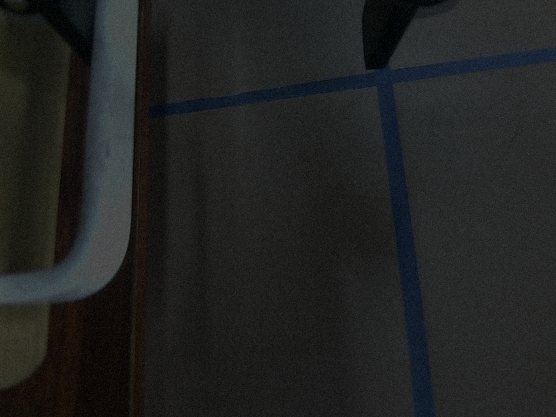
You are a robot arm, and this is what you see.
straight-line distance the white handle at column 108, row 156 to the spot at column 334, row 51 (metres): 0.201
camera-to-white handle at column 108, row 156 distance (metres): 0.125
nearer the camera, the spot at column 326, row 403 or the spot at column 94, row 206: spot at column 94, row 206
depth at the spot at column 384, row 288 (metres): 0.232
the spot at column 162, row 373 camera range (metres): 0.248
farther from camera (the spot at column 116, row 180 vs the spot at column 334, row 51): spot at column 334, row 51
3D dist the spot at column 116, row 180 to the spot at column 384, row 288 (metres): 0.164
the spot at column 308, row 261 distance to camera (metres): 0.246
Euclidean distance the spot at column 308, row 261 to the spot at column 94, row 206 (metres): 0.147
